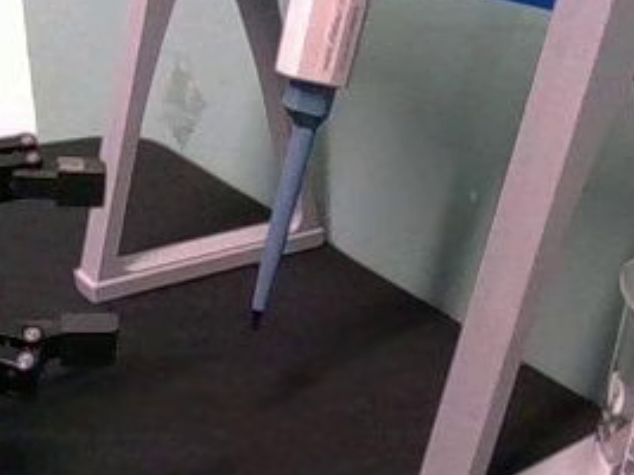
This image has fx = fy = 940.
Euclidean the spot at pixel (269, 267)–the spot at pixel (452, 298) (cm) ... 18
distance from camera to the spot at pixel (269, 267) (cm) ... 40
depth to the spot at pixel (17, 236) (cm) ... 62
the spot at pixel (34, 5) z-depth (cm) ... 100
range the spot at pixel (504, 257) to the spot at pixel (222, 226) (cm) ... 37
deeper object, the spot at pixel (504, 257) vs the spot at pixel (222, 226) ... spot at pixel (222, 226)
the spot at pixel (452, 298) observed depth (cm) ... 54
